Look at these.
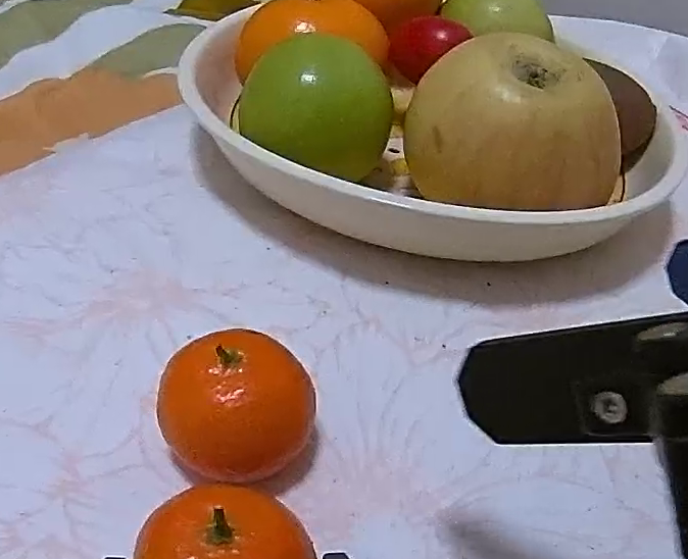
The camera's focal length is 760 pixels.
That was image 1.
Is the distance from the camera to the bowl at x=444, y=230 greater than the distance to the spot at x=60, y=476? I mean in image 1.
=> Yes
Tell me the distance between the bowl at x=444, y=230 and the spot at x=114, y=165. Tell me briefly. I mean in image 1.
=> 0.136 m
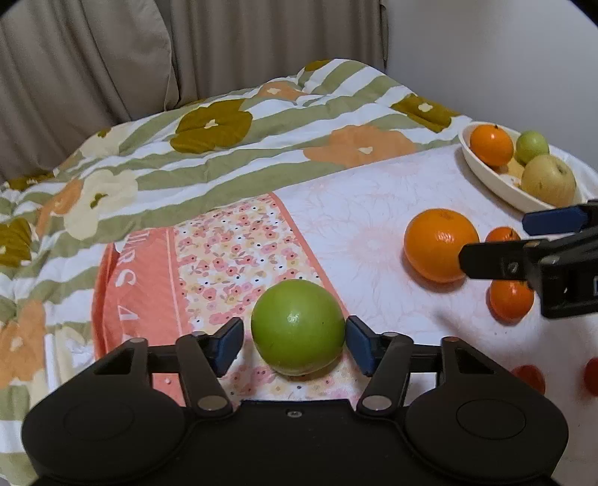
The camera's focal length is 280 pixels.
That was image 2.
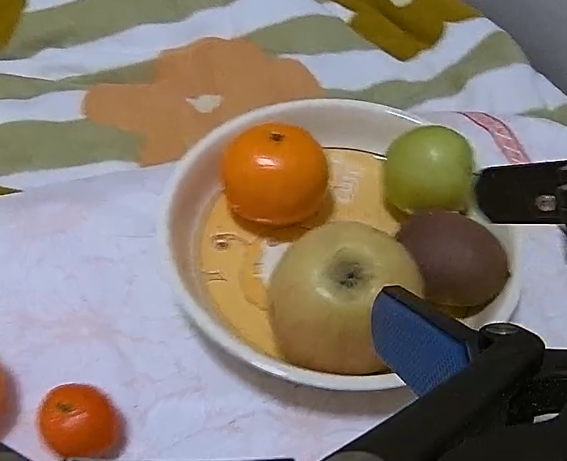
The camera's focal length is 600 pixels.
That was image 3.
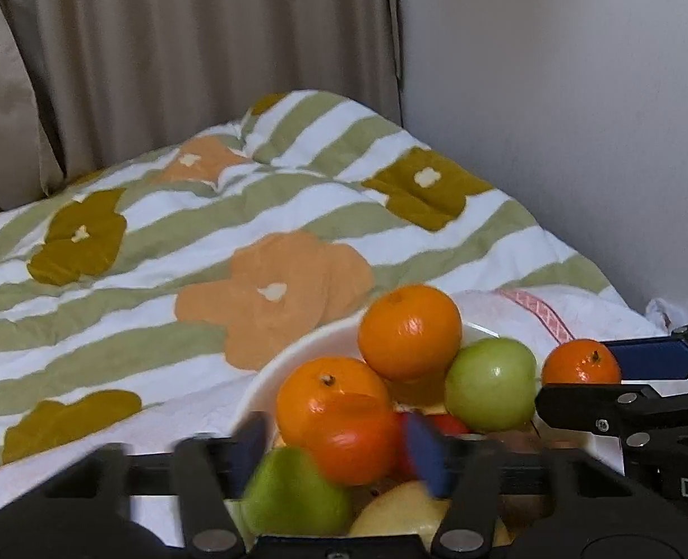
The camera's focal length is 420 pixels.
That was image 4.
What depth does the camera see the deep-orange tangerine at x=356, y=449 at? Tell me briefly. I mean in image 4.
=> 0.160 m.
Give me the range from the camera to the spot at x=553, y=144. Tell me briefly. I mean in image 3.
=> Depth: 0.413 m.
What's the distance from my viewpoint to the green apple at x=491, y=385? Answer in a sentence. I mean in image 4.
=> I'd say 0.204 m.
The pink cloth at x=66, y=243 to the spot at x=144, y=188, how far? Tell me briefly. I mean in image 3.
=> About 0.063 m apart.
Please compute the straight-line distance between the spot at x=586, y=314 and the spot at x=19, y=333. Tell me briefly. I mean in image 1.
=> Looks like 0.180 m.
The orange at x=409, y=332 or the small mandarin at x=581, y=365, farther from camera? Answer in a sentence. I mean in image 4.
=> That's the orange.
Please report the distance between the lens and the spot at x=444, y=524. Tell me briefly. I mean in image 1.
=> Around 0.178 m.
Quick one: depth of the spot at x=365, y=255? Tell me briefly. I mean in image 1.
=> Around 0.254 m.
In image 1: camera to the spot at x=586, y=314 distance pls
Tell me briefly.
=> 0.244 m or so.
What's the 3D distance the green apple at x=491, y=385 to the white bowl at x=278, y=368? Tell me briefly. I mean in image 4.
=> About 0.120 m apart.
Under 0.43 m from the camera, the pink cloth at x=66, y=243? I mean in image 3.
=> Yes
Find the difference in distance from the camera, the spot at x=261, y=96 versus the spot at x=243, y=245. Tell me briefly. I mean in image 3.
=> Estimated 0.365 m.
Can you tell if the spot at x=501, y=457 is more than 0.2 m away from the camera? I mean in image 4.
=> No
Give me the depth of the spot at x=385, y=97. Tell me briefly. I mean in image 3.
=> Roughly 0.725 m.
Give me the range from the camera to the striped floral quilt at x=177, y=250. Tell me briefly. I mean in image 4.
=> Depth: 0.672 m.
